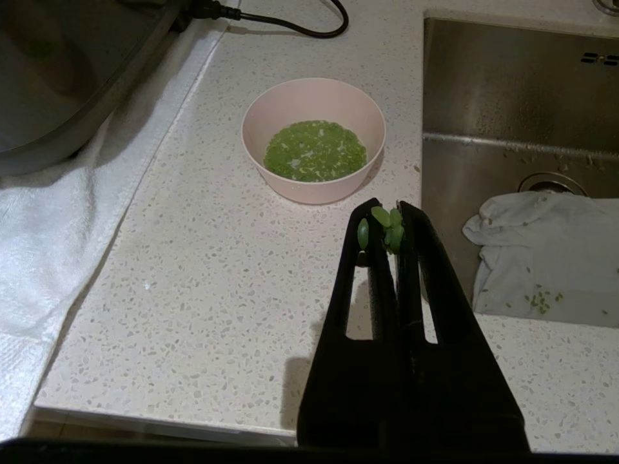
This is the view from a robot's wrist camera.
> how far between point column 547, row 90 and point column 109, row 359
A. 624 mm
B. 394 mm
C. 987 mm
A
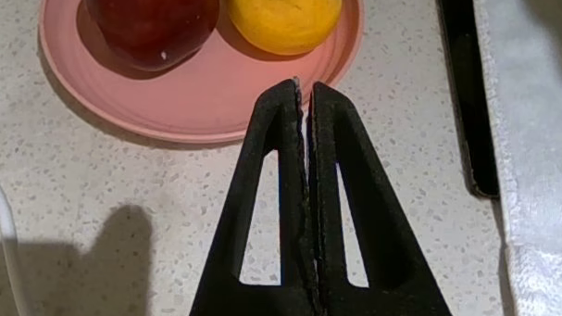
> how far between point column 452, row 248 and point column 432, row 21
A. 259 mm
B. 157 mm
B
